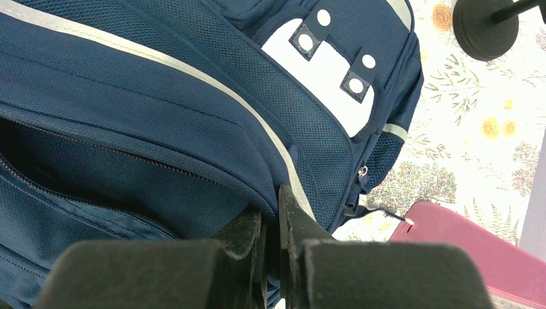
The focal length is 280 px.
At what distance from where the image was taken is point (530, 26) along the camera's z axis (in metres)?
0.445

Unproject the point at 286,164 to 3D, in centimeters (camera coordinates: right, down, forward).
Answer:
(0.5, 0.3, 14.2)

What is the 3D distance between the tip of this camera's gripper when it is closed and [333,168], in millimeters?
68

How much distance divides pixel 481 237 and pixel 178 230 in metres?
0.305

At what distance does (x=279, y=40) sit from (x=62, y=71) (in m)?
0.146

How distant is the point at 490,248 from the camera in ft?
0.915

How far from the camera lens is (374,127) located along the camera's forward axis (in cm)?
24.5

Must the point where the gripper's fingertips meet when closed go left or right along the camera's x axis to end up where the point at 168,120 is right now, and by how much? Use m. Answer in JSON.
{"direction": "left", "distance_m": 0.040}

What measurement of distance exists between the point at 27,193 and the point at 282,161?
0.435 feet

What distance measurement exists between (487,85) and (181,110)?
488 millimetres

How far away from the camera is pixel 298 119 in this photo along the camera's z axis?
0.621ft

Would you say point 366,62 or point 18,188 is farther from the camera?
point 366,62

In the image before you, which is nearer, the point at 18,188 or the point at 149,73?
the point at 149,73

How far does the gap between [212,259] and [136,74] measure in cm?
10.7

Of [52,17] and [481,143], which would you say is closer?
[52,17]

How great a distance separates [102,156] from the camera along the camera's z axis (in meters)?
0.155

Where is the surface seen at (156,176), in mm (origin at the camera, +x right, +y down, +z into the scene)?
(-72, 11, 167)

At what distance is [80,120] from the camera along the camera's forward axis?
96 mm

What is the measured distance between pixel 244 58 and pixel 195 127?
0.082 m

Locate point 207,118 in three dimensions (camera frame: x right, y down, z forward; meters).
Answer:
(-0.028, -0.016, 0.114)

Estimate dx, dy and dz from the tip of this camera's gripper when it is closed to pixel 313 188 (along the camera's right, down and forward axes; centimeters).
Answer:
(2.7, 0.3, 4.6)

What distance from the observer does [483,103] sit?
16.59 inches

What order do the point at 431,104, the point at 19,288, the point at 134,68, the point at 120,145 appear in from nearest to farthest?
the point at 120,145 → the point at 134,68 → the point at 19,288 → the point at 431,104

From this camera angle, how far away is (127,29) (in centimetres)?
12.7

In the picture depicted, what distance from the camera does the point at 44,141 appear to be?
0.482 ft

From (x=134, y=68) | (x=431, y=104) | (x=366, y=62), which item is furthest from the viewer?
(x=431, y=104)

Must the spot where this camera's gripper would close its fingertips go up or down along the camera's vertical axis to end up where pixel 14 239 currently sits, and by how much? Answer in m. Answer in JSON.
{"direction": "down", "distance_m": 0.025}
